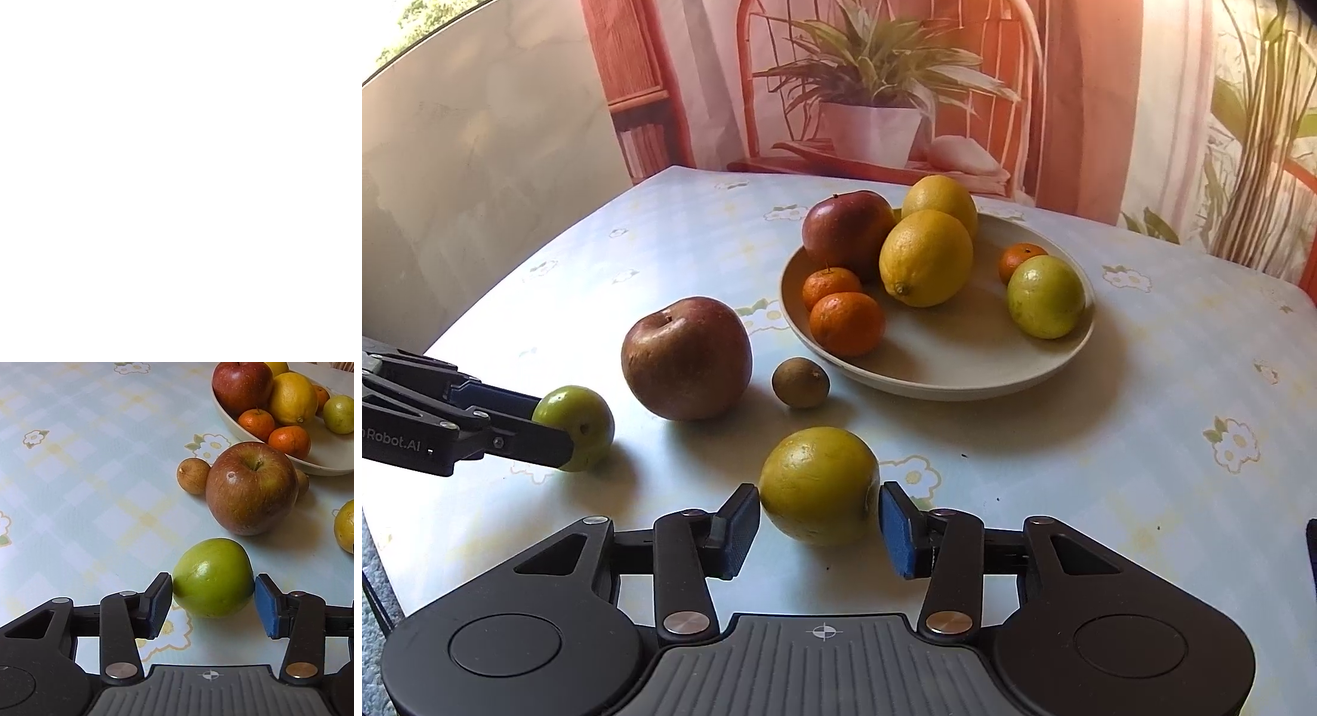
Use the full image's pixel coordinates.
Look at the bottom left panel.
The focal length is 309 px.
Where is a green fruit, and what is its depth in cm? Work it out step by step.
Pixel: (213, 577)
Edges: (211, 538), (215, 617)
Apparent size = sqrt((215 - 211)^2 + (617 - 538)^2) = 79 px
Actual size: about 4.1 cm
Depth = focal length * actual size / apparent size = 309 * 4.1 / 79 = 16.0 cm
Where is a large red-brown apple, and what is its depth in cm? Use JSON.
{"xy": [252, 489], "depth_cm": 18.6}
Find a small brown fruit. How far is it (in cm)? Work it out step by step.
Pixel: (193, 475)
Edges: (188, 492), (196, 458)
Apparent size = sqrt((196 - 188)^2 + (492 - 458)^2) = 35 px
Actual size: about 2.7 cm
Depth = focal length * actual size / apparent size = 309 * 2.7 / 35 = 23.8 cm
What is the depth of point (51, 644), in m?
0.06
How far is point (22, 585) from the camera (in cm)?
16.2
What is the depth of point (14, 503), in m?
0.19
